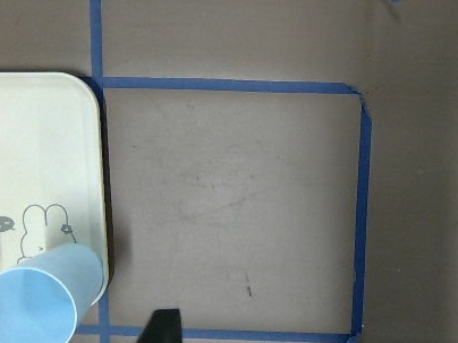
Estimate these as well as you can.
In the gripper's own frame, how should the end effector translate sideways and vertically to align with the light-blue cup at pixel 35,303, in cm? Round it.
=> 25 cm to the left; 13 cm down
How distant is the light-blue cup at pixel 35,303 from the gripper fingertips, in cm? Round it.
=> 41 cm
